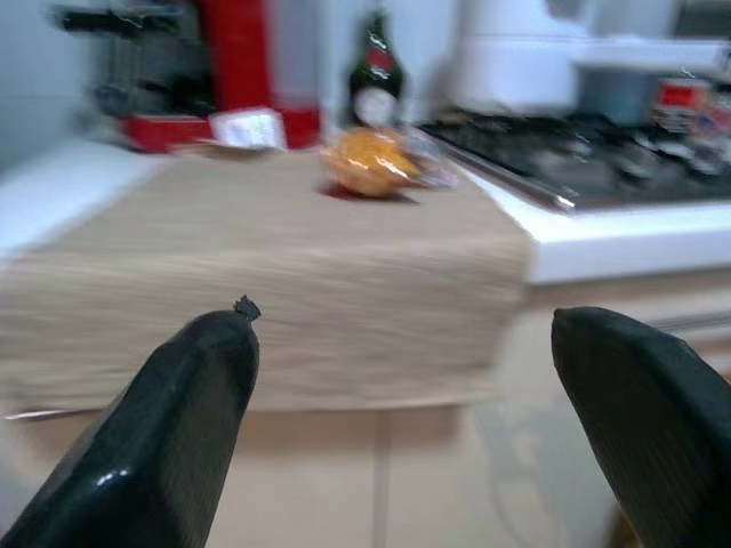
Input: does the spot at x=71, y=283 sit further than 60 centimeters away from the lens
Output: No.
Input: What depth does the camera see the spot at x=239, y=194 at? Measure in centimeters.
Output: Close to 41.1 centimeters.
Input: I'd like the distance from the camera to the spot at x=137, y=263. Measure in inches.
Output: Roughly 11.4 inches from the viewpoint.
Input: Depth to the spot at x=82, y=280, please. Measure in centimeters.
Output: 27.8 centimeters or so.
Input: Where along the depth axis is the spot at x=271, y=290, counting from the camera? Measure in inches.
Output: 11.7 inches.
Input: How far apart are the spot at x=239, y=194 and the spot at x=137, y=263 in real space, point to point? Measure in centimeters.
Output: Estimated: 14.1 centimeters.
